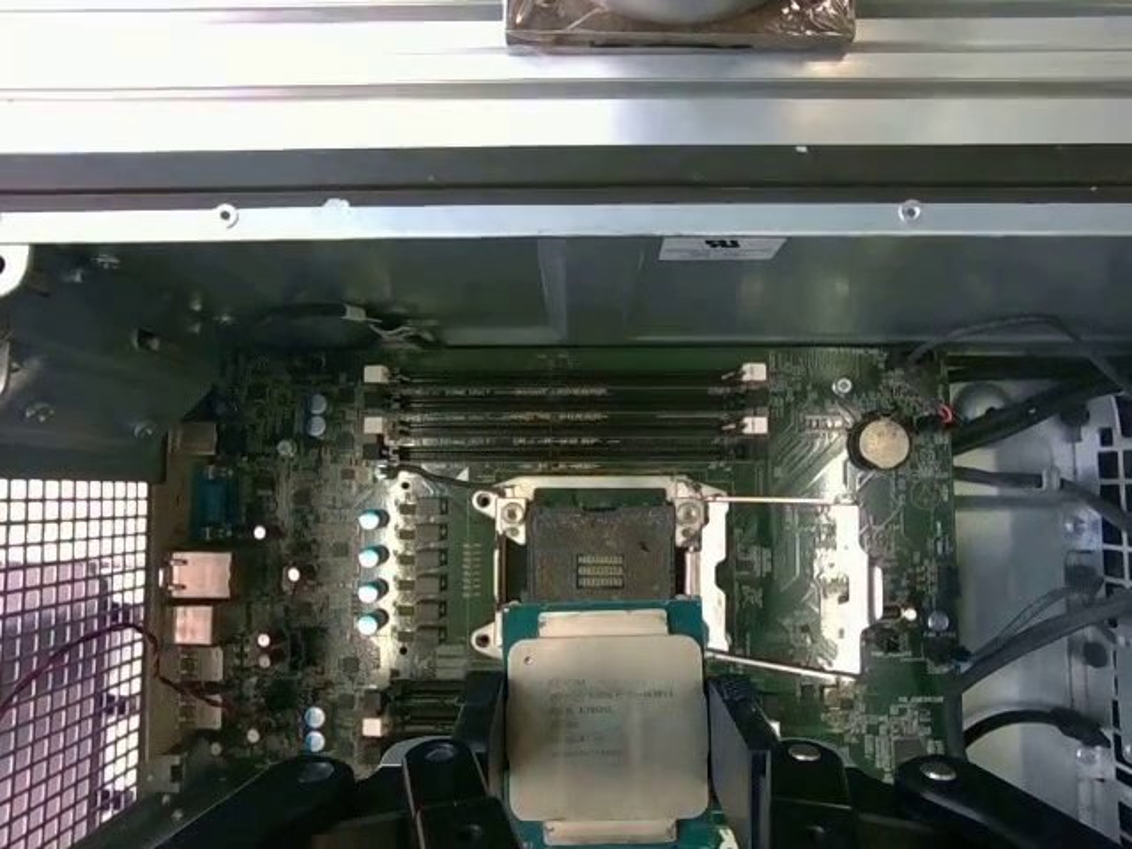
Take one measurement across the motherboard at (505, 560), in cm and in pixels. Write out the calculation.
True size ~ 30.3 cm
Opposite edges: (168, 559), (954, 562)
Size in the image = sqrt((954 - 168)**2 + (562 - 559)**2) = 786 px
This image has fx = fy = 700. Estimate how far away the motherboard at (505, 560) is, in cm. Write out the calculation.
Distance = focal length * true size / size in the image = 700 * 30.3 / 786 = 27.0 cm
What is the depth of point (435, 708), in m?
0.275
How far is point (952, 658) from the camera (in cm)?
26.6
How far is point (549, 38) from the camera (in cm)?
30.7
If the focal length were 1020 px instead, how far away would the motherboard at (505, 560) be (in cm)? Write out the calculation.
Distance = focal length * true size / size in the image = 1020 * 30.3 / 786 = 39.3 cm
